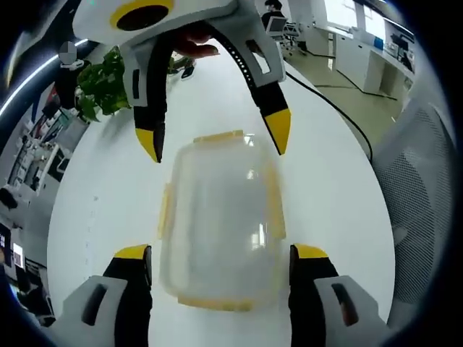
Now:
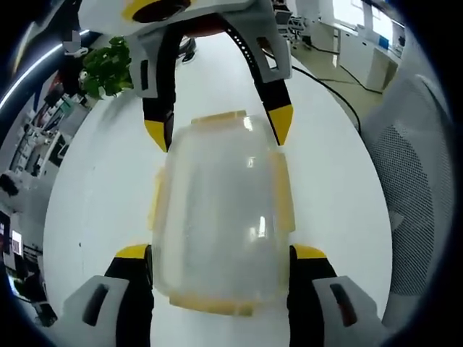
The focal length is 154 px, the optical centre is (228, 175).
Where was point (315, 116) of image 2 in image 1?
[329, 148]
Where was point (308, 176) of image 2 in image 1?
[325, 218]
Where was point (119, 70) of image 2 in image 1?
[115, 89]
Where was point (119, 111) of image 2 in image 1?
[119, 130]
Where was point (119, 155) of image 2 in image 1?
[122, 186]
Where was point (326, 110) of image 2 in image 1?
[340, 138]
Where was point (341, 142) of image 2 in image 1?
[355, 175]
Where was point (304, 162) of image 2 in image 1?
[321, 203]
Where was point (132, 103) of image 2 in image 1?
[130, 124]
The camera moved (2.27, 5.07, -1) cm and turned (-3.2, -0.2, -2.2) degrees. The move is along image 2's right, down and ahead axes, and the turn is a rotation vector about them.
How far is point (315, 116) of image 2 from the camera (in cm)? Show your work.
Same point in image 1: (329, 148)
Lens distortion: too large to triangulate
Depth by eye ≈ 22.1 cm
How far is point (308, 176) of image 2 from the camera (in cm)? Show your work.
Same point in image 1: (325, 218)
Lens distortion: too large to triangulate
Depth by eye ≈ 18.0 cm
